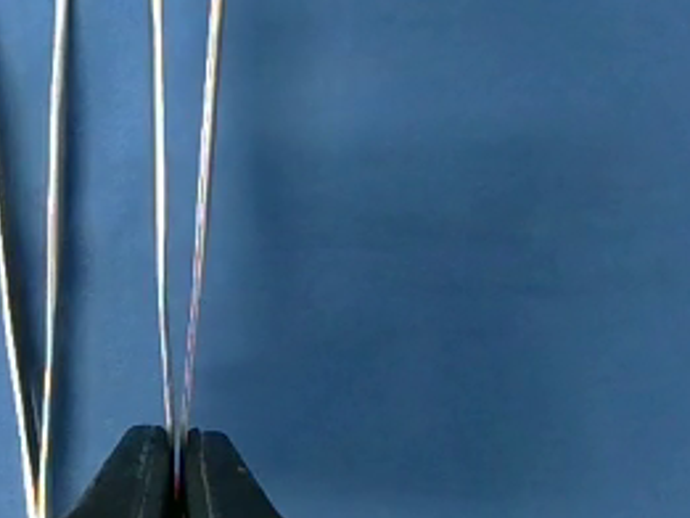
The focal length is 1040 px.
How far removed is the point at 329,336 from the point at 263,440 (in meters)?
0.021

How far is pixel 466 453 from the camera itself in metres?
0.172

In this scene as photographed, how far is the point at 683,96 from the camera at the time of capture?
15.9cm

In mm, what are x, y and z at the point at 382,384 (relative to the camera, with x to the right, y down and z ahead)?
(5, 20, 168)

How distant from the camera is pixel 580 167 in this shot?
0.528 feet

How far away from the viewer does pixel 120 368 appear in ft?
0.537

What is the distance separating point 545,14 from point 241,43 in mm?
43

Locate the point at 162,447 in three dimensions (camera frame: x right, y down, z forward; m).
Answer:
(-0.024, 0.024, 0.132)

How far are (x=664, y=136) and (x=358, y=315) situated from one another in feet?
0.169

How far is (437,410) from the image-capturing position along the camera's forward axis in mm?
170

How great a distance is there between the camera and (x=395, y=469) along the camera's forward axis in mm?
172

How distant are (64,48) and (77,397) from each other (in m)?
0.055

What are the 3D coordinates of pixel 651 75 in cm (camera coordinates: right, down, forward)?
(4.3, -2.6, 15.8)

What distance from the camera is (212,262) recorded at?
0.160 meters

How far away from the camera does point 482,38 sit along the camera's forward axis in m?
0.155

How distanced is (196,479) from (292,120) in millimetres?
59

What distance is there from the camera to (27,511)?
16.7 centimetres

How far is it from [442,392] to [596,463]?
28 millimetres
